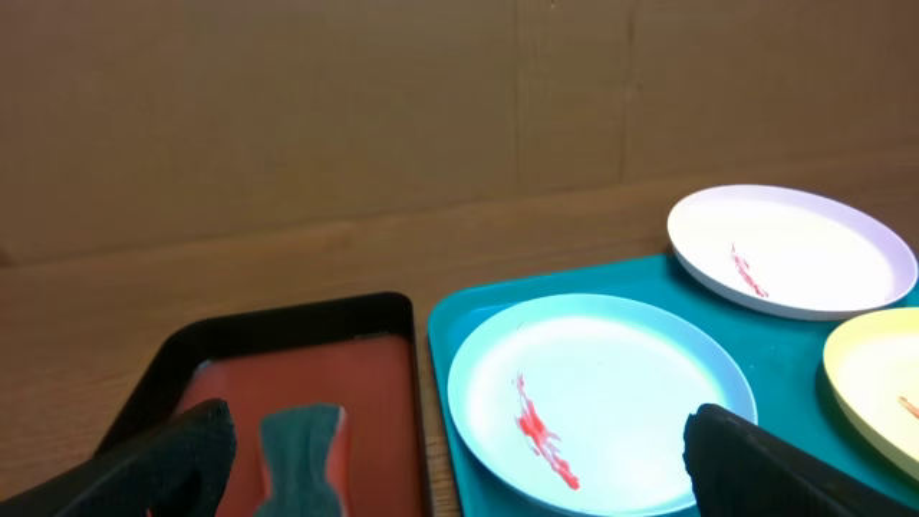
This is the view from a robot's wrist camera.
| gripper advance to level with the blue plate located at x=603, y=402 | 16.2 cm |
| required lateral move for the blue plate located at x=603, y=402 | Right |
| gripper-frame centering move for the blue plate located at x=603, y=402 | 9.4 cm right, 14.6 cm down |
